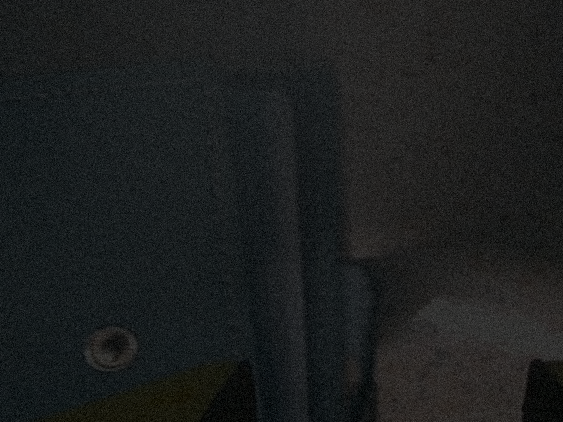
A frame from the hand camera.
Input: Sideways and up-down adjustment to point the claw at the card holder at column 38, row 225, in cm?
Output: left 6.2 centimeters, then up 0.7 centimeters
